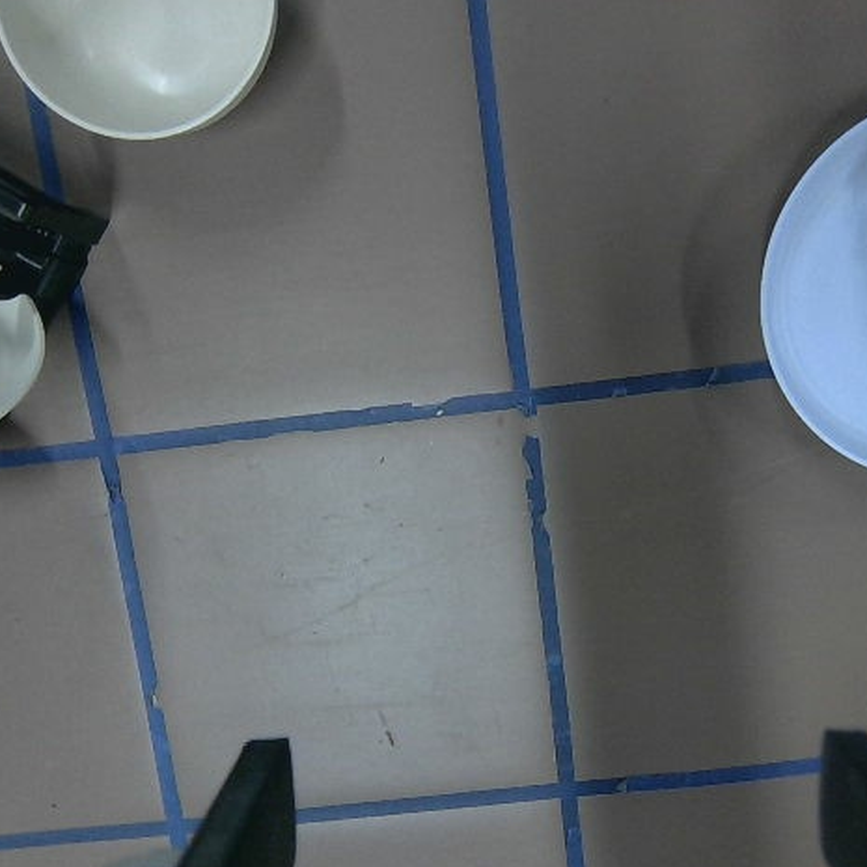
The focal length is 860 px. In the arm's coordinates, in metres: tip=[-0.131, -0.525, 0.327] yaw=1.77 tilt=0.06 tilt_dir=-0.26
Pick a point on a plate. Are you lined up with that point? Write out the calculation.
Plate: pixel (847, 306)
Where the gripper would land: (519, 454)
Offset right in the image ≈ 0.178 m
Offset up in the image ≈ 0.082 m
Image right, in the arm's axes = (cos(yaw), sin(yaw)) = (cos(1.77), sin(1.77)) = (-0.198, 0.980)
Image up, in the arm's axes = (-sin(yaw), cos(yaw)) = (-0.980, -0.198)
Move = offset right × image right + offset up × image up = 0.178 × (-0.198, 0.980) + 0.082 × (-0.980, -0.198) = (-0.116, 0.158) m
Target = tip + move = (-0.131, -0.525) + (-0.116, 0.158) = (-0.247, -0.367) m
Distance to move = √((-0.116)² + 0.158²) = 0.196 m
Lined up (within 0.02 m)? 0.196 ≥ 0.02, so no
